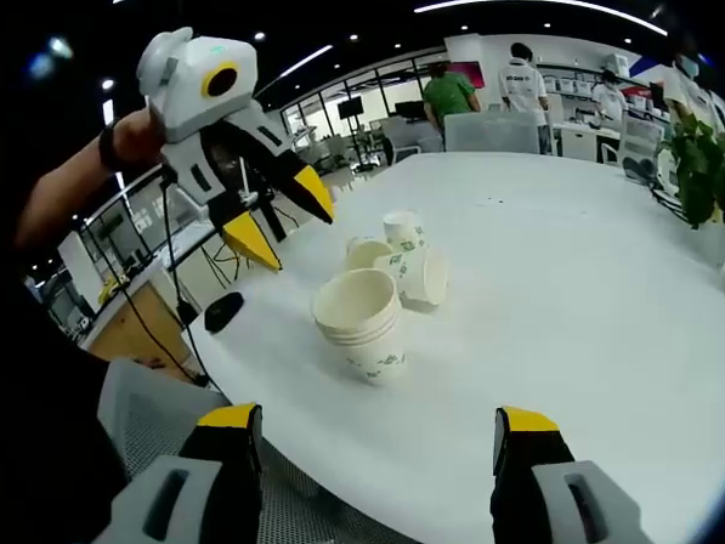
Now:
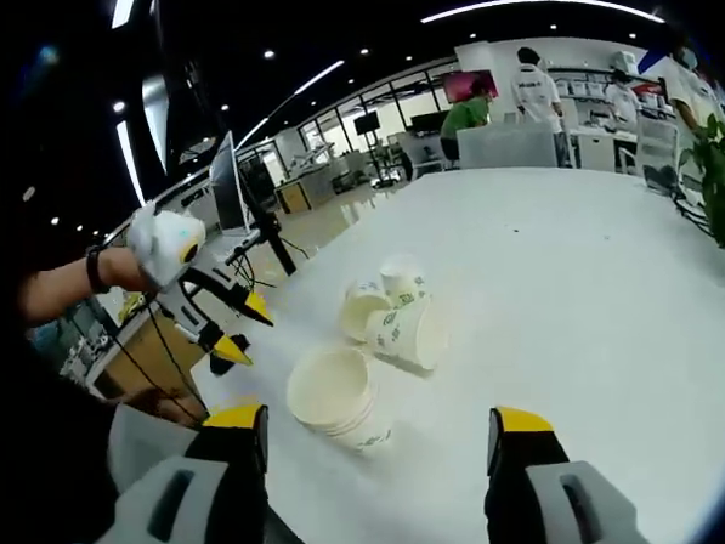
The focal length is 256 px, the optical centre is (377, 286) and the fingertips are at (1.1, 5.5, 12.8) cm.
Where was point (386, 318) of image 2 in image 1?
[392, 259]
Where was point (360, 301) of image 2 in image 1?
[363, 247]
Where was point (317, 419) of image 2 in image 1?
[341, 324]
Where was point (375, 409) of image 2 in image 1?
[396, 325]
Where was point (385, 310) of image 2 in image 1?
[389, 254]
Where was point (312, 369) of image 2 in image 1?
[340, 283]
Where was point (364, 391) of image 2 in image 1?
[389, 304]
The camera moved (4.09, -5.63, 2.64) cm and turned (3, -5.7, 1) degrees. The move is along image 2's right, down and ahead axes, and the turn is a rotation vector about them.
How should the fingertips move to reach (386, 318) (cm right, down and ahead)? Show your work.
Match in image 1: (392, 259)
Lens distortion: small
Corrected for the turn = (392, 259) rotated by (-3, 5.7, -1) degrees = (417, 272)
Parallax in y = 272 - 318 = -46 px
Pixels from centre = 272 - 286 = -14 px
Depth = (focal length * move down - pixels from centre * move ahead) / parallax = (256 * (-5.63) - (-14) * 2.64) / (-46) = (-1441.28 - (-36.96)) / (-46) = -1404.32 / (-46) = 30.5 cm
Right of the camera = (x - centre x) * depth / focal length = (386 - 377) * 30.5 / 256 = 1.1 cm
Down from the camera = (y - centre y) * depth / focal length = (318 - 286) * 30.5 / 256 = 3.8 cm
Offset = (right, down, depth) - fingertips = (1.1, 3.8, 30.5) - (1.1, 5.5, 12.8) = (0.0, -1.7, 17.7) cm
Between the fingers? no
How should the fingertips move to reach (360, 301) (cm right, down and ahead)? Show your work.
Match in image 1: (363, 247)
Lens distortion: small
Corrected for the turn = (363, 247) rotated by (-3, 5.7, -1) degrees = (388, 261)
Parallax in y = 261 - 301 = -40 px
Pixels from centre = 261 - 286 = -25 px
Depth = (focal length * move down - pixels from centre * move ahead) / parallax = (256 * (-5.63) - (-25) * 2.64) / (-40) = (-1441.28 - (-66)) / (-40) = -1375.28 / (-40) = 34.4 cm
Right of the camera = (x - centre x) * depth / focal length = (360 - 377) * 34.4 / 256 = -2.3 cm
Down from the camera = (y - centre y) * depth / focal length = (301 - 286) * 34.4 / 256 = 2.0 cm
Offset = (right, down, depth) - fingertips = (-2.3, 2.0, 34.4) - (1.1, 5.5, 12.8) = (-3.4, -3.5, 21.6) cm
Between the fingers? no
